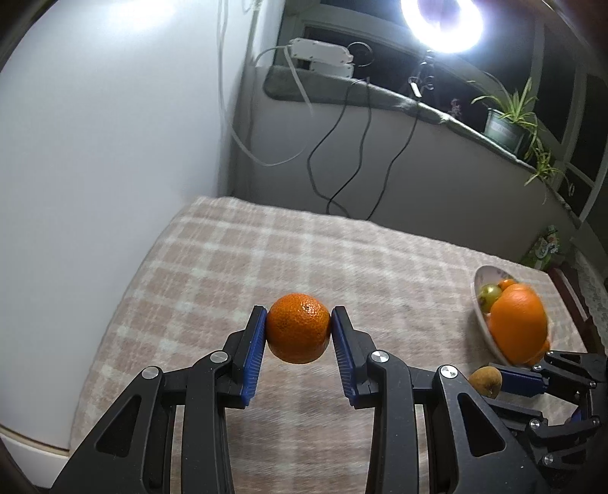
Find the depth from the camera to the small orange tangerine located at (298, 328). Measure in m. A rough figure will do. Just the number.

0.10

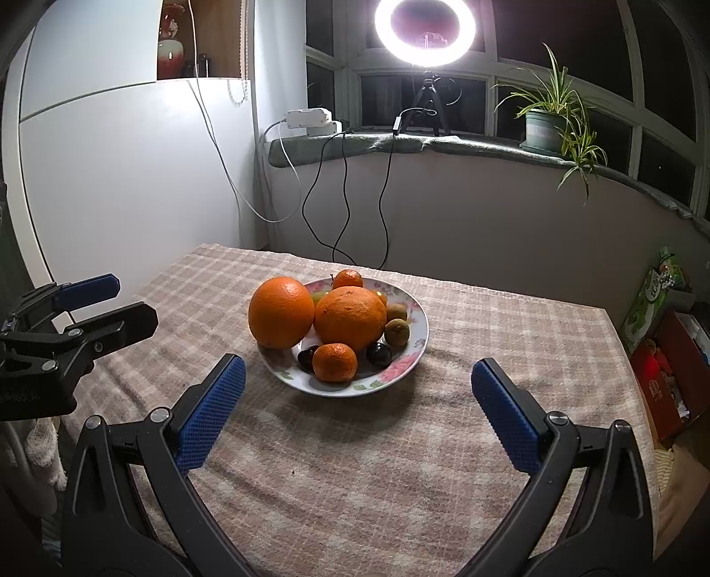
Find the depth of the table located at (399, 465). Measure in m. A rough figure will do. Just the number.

0.18

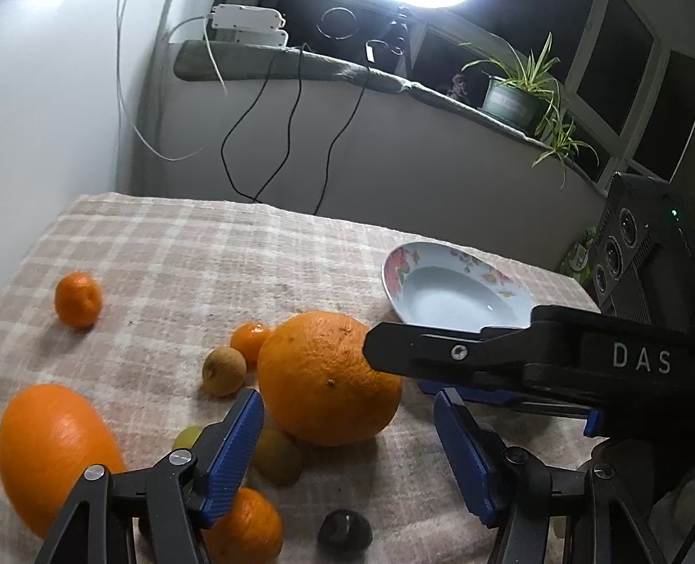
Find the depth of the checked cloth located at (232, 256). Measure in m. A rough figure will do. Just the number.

0.26

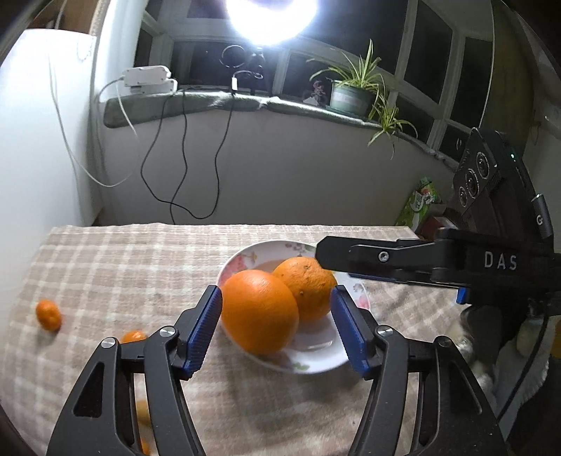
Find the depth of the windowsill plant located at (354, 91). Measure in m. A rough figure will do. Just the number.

0.54

